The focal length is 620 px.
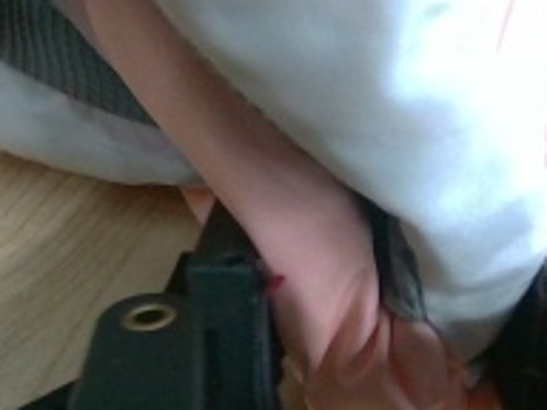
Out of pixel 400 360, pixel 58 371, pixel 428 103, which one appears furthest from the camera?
pixel 58 371

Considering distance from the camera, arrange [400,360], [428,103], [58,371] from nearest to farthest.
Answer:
[428,103]
[400,360]
[58,371]

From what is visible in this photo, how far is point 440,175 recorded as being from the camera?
0.067 m

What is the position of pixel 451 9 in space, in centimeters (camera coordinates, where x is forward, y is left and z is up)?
(5.9, -1.8, 1.9)

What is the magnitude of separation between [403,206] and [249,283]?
22mm

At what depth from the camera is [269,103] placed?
65 millimetres

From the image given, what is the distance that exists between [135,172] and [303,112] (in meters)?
0.044

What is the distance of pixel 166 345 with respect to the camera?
0.225 ft

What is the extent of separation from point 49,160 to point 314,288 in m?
0.049

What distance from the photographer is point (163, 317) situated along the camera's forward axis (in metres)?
0.075

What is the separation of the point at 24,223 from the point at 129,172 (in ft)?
0.079

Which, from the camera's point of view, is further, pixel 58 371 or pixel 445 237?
pixel 58 371

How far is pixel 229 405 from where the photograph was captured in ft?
0.268

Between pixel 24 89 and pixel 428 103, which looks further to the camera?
pixel 24 89

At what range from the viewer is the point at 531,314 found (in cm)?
7.6

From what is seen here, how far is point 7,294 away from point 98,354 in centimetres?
4.6

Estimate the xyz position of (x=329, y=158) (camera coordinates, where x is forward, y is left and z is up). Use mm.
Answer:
(68, -6, 5)

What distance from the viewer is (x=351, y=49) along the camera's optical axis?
0.194ft

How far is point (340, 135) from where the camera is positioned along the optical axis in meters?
0.065

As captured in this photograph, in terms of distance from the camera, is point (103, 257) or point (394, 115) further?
point (103, 257)

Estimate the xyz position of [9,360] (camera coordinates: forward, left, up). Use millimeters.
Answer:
(103, 42, -25)

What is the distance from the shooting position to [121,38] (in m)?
0.076

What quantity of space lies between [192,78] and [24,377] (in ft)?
0.194
